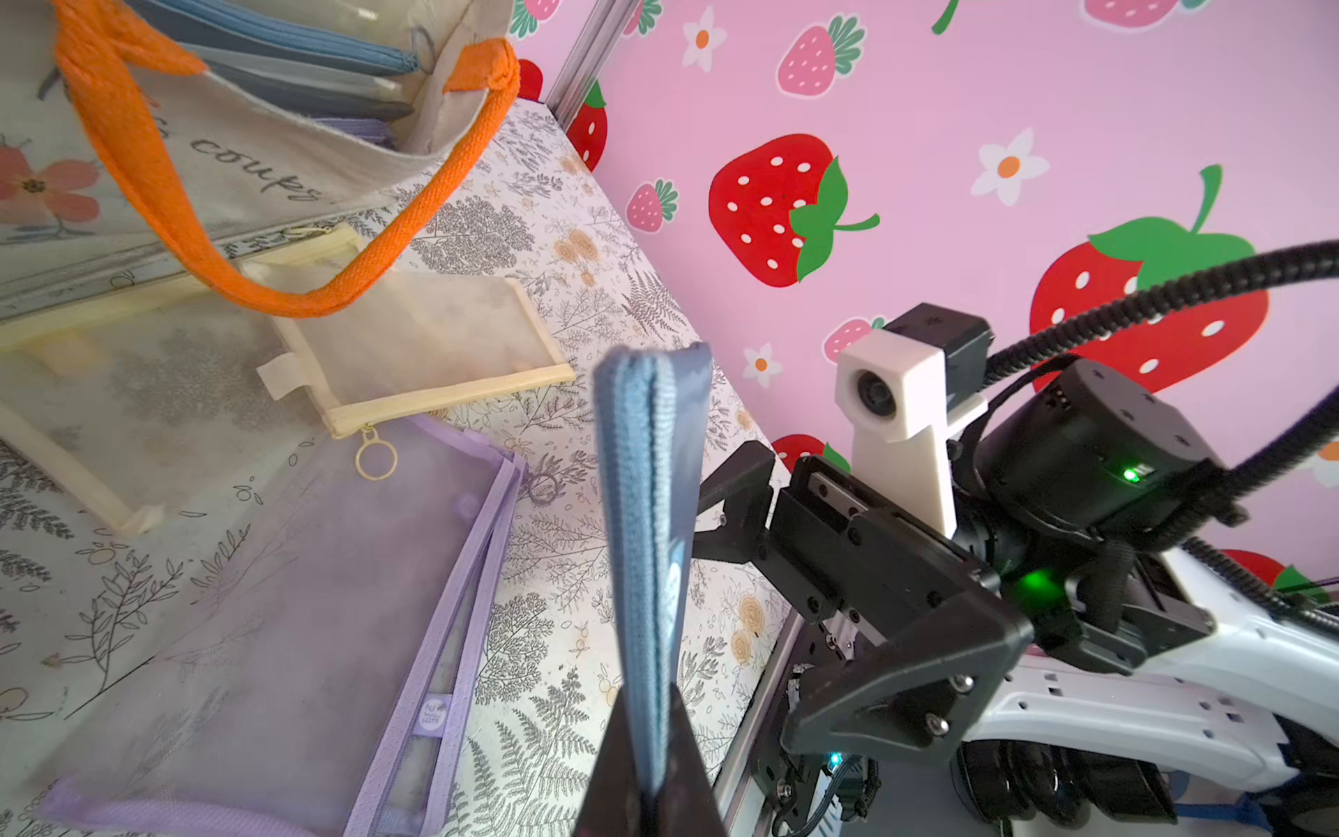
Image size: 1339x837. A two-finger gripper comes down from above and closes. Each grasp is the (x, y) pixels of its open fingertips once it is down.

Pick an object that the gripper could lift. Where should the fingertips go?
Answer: [[453, 378], [472, 416]]

